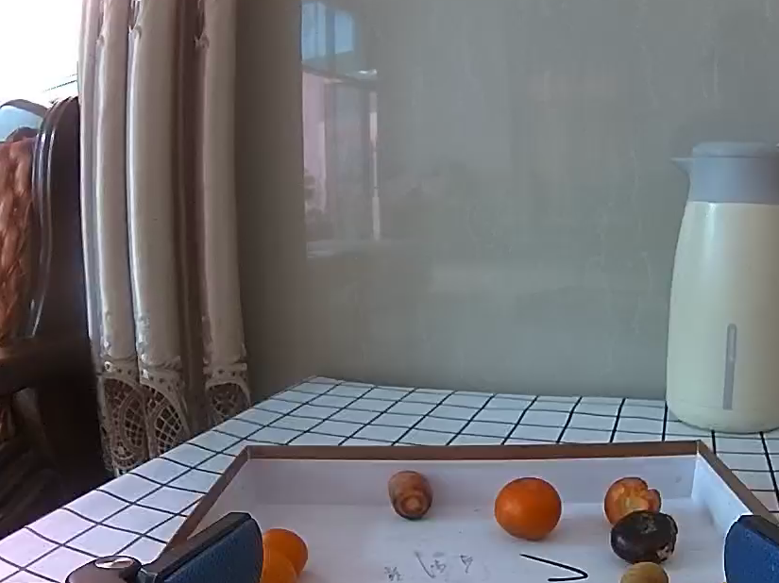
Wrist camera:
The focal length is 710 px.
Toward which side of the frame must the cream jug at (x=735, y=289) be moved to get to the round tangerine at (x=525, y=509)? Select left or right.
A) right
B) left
B)
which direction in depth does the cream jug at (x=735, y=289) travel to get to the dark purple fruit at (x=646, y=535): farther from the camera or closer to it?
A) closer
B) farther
A)
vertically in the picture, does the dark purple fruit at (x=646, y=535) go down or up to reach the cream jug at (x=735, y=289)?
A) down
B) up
B)
